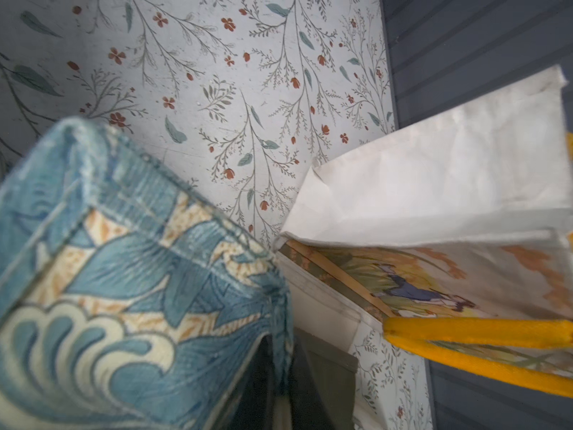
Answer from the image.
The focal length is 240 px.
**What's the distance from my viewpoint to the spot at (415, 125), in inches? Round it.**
8 inches.

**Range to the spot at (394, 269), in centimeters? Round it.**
25 centimeters.

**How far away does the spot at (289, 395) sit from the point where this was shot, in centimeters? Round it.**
7 centimeters.

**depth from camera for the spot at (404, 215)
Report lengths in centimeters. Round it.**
22 centimeters.

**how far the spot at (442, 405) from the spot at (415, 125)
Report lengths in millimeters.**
491 millimeters.

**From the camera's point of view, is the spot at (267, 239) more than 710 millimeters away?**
No.

